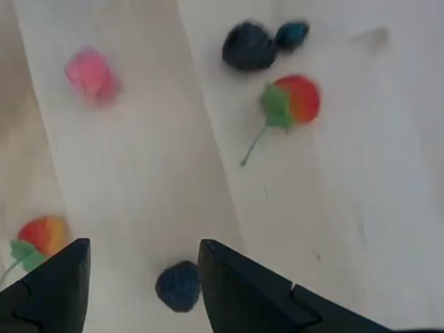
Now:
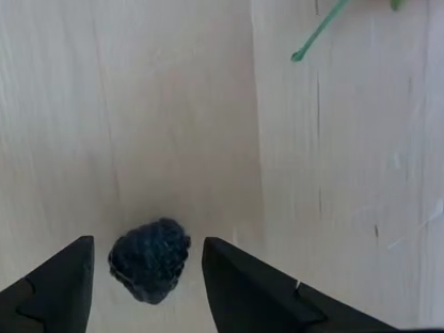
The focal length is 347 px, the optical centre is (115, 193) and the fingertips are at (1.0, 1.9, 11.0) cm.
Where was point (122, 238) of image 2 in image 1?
[161, 274]
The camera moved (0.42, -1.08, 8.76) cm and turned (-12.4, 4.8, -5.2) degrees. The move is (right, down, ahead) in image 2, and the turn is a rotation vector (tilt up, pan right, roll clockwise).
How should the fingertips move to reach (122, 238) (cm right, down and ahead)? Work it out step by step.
Match in image 1: (161, 274)
Lens distortion: small
Corrected for the turn = (161, 274) rotated by (12.4, -4.8, 5.2) degrees = (127, 200)
Shift in y = 200 - 238 = -38 px
Pixels from centre = 200 - 193 = 7 px
Depth = (focal length * move down - pixels from centre * move ahead) / shift = (347 * (-1.08) - 7 * 8.76) / (-38) = (-374.76 - 61.32) / (-38) = -436.08 / (-38) = 11.5 cm
Right of the camera = (x - centre x) * depth / focal length = (122 - 115) * 11.5 / 347 = 0.2 cm
Down from the camera = (y - centre y) * depth / focal length = (238 - 193) * 11.5 / 347 = 1.5 cm
From the fingertips = (right, down, depth) - fingertips = (0.2, 1.5, 11.5) - (1.0, 1.9, 11.0) = (-0.8, -0.4, 0.5) cm
Would closing now pinch that exact spot? maybe
